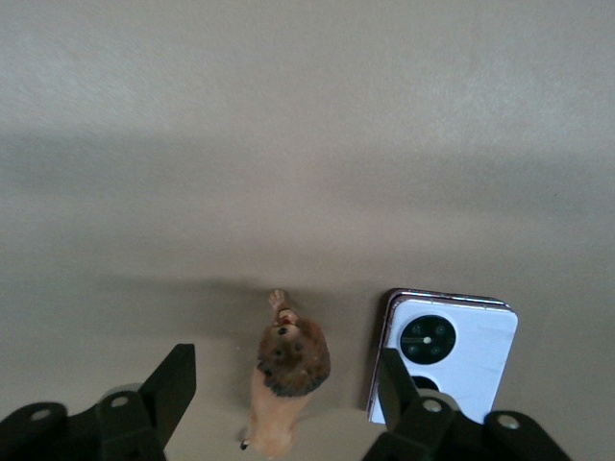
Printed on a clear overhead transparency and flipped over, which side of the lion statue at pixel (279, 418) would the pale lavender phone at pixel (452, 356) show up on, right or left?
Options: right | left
left
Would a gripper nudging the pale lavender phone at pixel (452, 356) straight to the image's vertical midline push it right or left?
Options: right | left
left
